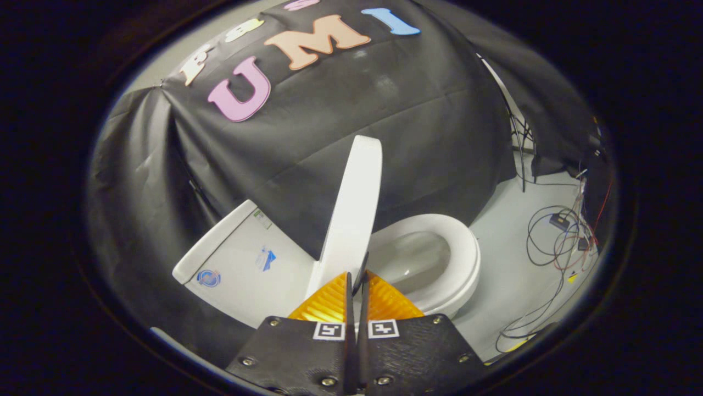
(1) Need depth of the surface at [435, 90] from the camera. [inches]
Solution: About 20.4 inches.
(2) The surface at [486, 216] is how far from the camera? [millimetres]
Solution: About 781 millimetres.
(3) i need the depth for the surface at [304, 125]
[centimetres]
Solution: About 61.1 centimetres.
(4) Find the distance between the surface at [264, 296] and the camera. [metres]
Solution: About 0.317 metres.
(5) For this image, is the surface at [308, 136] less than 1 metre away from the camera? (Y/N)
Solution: Y.
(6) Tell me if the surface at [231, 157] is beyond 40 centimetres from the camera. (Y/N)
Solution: Y.
